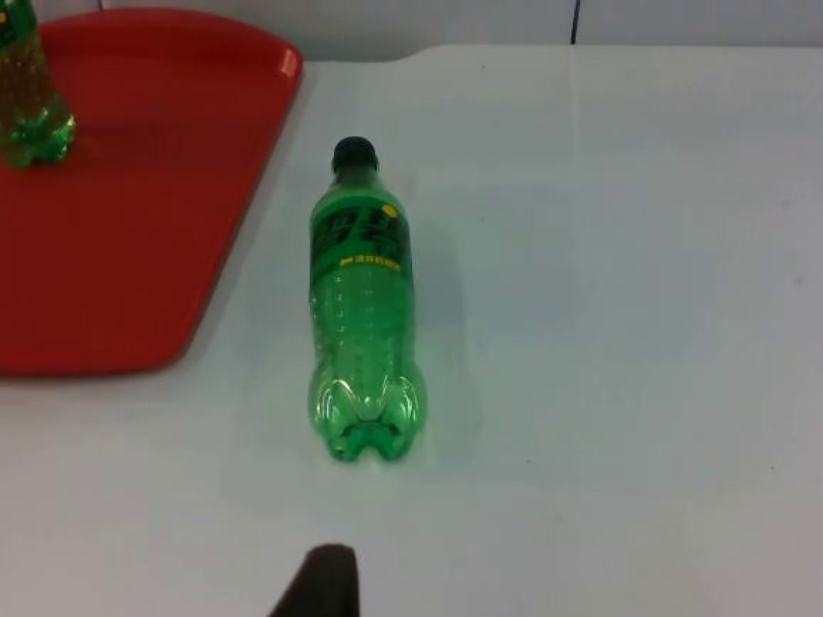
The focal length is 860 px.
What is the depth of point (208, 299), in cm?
54.5
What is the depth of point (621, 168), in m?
0.621
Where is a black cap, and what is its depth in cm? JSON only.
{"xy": [356, 149], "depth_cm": 57.4}
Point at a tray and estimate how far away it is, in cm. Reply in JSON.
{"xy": [83, 262], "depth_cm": 56.7}
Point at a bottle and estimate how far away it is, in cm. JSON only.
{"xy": [367, 394], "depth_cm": 43.9}
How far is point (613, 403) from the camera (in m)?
0.485
